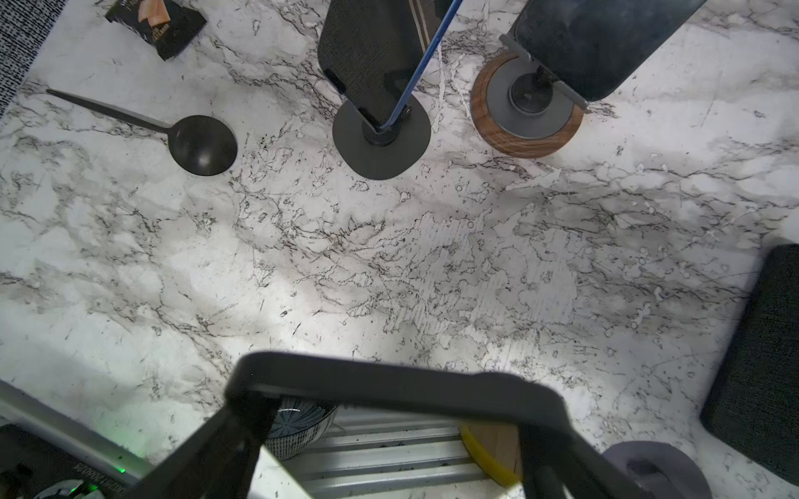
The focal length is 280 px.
Q: Along the tool's pointing axis, how far past the tip is the round wood-rimmed phone stand at pixel <522, 130>, in inches?
A: Roughly 7.4 inches ahead of the tips.
Q: can u tell if the round wood-rimmed phone stand at pixel <522, 130> is left or right of gripper
A: That's right.
Q: How much should the hand move in the plane normal to the approach direction to point right at the black phone at pixel <589, 38>, in inches?
A: That's 4.5 inches to the right and 4.5 inches up.
Q: Is the black phone at pixel <589, 38> beyond where the jaws end up after a 8 inches advance along their pointing direction?
A: nope
Q: how far forward along the tool axis is the blue-edged phone at pixel <381, 37> relative to the finger tips
Give it in inches.
A: 5.1 inches or so.
Q: For the fingers to point straight at the blue-edged phone at pixel <381, 37>, how much horizontal and vertical travel is needed, in inches?
A: 0.3 inches to the left and 4.5 inches up, then it's aligned.
